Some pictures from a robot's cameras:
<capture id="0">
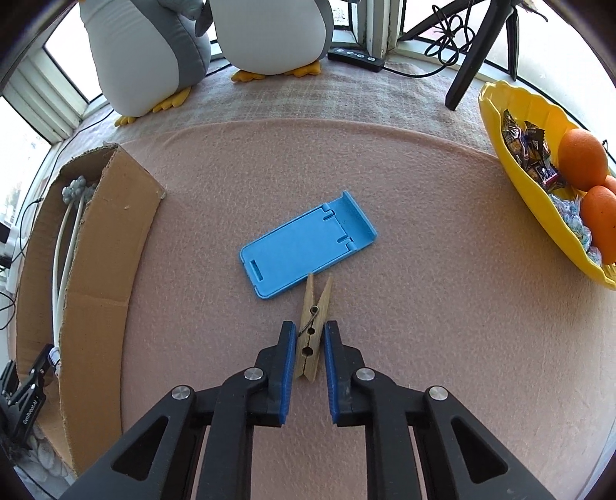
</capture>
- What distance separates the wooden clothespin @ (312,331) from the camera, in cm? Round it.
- approximately 13 centimeters
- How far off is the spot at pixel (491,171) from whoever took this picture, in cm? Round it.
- approximately 14 centimeters
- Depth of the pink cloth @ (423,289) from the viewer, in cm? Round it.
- approximately 13 centimeters
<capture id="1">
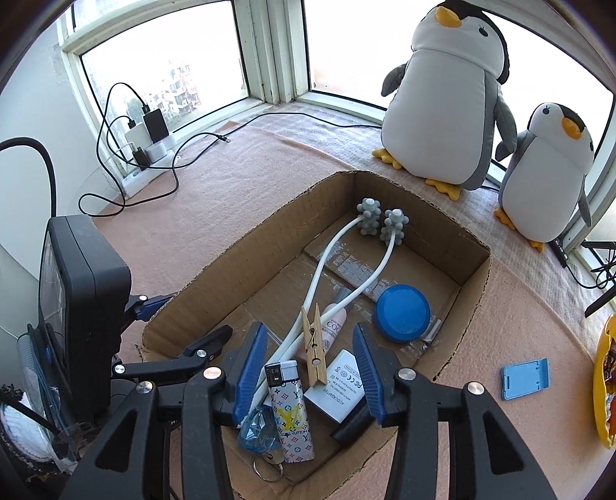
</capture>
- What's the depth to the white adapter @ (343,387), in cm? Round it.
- approximately 15 centimeters
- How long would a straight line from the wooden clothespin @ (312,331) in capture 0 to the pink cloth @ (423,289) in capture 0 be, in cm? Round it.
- approximately 7 centimeters
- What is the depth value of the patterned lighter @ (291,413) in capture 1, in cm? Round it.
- approximately 14 centimeters
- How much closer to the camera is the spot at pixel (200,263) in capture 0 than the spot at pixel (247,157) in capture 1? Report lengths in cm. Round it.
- 21 centimeters
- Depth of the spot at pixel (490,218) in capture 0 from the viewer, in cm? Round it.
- approximately 13 centimeters
